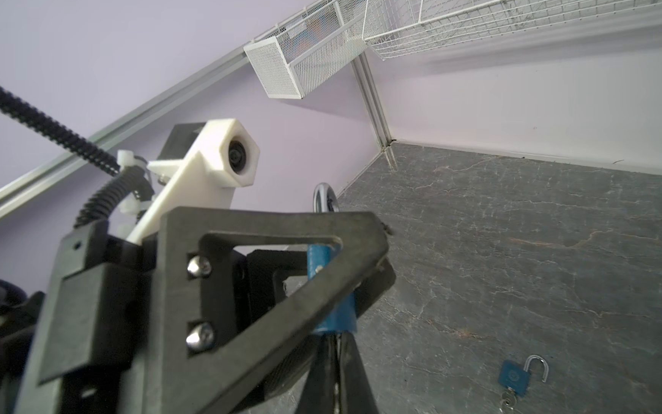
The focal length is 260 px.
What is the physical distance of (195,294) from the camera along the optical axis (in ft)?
0.271

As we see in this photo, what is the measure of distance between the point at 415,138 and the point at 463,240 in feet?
1.249

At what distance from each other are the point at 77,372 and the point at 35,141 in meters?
0.519

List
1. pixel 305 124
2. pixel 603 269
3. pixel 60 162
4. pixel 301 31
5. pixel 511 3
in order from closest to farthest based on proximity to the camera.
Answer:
1. pixel 511 3
2. pixel 603 269
3. pixel 60 162
4. pixel 301 31
5. pixel 305 124

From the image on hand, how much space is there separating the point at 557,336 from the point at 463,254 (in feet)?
0.493

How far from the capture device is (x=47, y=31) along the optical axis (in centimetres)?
37.8

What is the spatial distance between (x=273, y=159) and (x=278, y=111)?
10.7 cm

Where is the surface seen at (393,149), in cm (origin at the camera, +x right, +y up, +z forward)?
(18.6, 15.9, 74.6)

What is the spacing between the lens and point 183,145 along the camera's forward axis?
0.149m

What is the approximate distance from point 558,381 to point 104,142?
0.703 meters

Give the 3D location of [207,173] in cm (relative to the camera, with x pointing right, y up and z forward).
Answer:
(-6.9, 1.8, 14.5)

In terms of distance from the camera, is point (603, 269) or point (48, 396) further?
point (603, 269)

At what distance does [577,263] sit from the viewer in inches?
13.58

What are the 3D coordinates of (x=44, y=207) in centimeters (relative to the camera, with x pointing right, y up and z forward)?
(-47.0, -0.1, 42.9)

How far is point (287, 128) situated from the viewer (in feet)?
2.078

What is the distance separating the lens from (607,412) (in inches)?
9.79

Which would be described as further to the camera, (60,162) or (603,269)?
(60,162)

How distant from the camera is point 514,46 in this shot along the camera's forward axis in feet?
1.449

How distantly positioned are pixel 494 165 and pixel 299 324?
0.586 m

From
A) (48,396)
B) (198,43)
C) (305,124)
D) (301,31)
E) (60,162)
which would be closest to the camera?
(48,396)

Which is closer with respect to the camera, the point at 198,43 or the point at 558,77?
the point at 558,77

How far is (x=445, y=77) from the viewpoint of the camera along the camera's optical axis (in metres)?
0.566

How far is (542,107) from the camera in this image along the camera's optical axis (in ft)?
1.528
